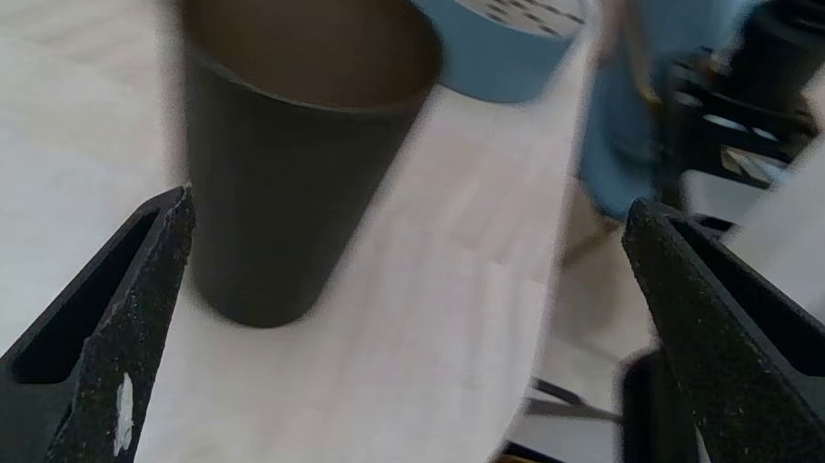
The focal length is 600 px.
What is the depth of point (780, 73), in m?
0.508
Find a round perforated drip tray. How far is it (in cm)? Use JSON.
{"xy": [306, 26], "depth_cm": 20.5}
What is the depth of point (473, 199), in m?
0.320
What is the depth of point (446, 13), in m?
0.353
